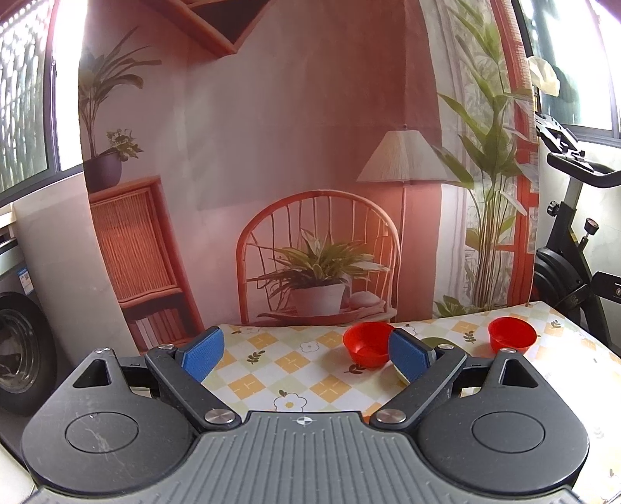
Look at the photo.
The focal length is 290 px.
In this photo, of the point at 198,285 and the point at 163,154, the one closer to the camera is the point at 163,154.
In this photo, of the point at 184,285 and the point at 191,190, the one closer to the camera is the point at 191,190.
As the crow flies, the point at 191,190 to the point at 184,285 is 252 mm.
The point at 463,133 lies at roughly 617 mm from the camera.
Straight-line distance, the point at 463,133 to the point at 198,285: 793 mm.
